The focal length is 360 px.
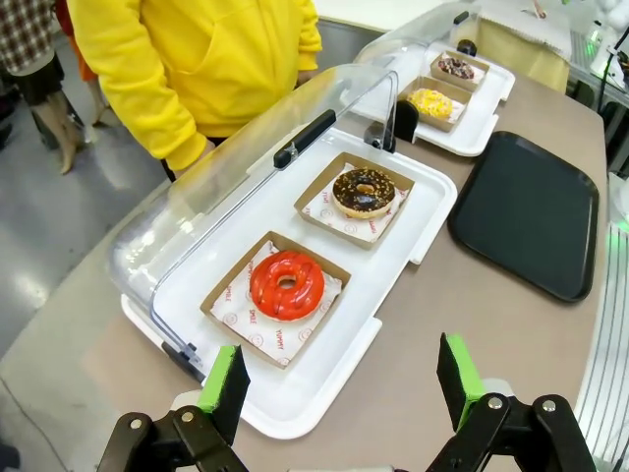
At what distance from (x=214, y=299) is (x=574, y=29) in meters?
2.506

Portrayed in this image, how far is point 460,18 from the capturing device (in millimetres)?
581

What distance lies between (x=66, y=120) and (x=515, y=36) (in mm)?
2755

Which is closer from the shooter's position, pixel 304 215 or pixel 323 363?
pixel 323 363

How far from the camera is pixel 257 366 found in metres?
0.398

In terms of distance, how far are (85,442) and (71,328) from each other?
1.823ft

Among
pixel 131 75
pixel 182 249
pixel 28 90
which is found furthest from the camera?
pixel 28 90

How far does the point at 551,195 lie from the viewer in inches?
21.99

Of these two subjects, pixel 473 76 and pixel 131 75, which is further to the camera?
pixel 473 76

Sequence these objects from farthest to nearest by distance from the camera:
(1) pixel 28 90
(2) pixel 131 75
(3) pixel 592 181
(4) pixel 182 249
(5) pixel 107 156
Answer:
(5) pixel 107 156, (1) pixel 28 90, (3) pixel 592 181, (2) pixel 131 75, (4) pixel 182 249

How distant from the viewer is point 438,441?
0.343m

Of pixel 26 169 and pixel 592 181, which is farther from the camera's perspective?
pixel 26 169

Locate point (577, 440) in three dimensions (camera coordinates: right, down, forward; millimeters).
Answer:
(73, 55, 68)

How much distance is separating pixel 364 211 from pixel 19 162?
3.014 m

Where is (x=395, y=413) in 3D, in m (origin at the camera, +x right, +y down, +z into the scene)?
(0.092, 0.195, 0.365)

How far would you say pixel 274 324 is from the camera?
1.403 ft

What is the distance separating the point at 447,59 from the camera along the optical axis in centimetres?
77.0

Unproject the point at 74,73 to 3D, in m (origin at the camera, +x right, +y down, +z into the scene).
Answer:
(-2.596, -1.816, 2.917)

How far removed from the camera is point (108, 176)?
6.383ft

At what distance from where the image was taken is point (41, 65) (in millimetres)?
1454

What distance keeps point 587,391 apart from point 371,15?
124.4 centimetres

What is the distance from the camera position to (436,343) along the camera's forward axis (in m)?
0.412

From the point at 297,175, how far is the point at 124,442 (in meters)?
0.523
